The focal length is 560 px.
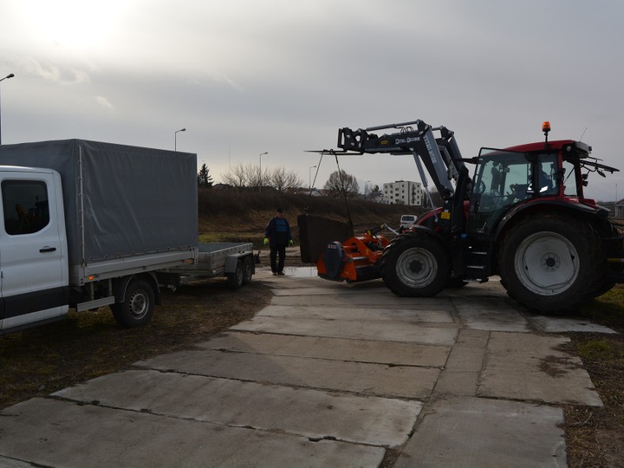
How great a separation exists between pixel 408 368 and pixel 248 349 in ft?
6.97

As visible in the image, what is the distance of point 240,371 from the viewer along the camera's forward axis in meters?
6.17

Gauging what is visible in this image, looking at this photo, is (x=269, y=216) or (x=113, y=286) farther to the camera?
(x=269, y=216)

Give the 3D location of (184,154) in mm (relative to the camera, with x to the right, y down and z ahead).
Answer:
(-2189, -1370, 9603)

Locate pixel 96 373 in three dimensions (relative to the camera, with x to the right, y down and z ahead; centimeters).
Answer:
(-236, 153, 614)

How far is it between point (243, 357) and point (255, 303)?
4051 mm

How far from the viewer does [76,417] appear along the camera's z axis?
4.84 metres

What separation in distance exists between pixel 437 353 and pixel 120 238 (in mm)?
4582

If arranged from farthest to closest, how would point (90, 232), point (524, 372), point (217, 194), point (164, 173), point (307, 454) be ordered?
point (217, 194) > point (164, 173) > point (90, 232) > point (524, 372) > point (307, 454)

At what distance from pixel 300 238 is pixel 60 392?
8.19 m

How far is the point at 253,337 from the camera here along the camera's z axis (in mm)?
7806

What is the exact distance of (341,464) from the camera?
3865 millimetres

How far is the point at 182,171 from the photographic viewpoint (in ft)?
31.4

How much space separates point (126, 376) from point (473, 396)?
3605 mm

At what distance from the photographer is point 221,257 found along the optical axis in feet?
37.6

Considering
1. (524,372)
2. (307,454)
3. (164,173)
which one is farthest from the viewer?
(164,173)

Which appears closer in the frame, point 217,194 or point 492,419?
point 492,419

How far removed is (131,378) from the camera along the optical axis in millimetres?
5916

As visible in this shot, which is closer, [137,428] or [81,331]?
[137,428]

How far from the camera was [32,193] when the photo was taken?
22.1 feet

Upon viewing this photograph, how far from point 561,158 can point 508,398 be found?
5.55 meters

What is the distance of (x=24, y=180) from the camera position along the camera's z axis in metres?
6.64

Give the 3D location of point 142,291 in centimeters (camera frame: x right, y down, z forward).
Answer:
(-257, 87, 850)
